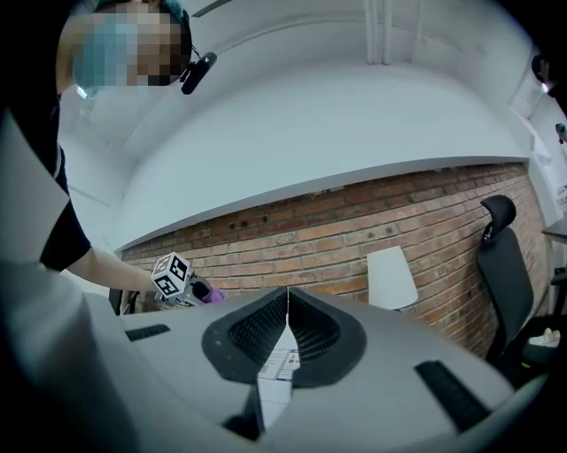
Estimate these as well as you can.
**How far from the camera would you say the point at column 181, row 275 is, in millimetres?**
267

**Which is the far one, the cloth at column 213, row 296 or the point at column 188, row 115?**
point at column 188, row 115

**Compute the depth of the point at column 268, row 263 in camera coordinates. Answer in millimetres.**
583

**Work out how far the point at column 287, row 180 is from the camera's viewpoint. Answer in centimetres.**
51.3

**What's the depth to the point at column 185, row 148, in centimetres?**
92.1

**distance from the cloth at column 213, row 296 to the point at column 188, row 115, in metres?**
2.128

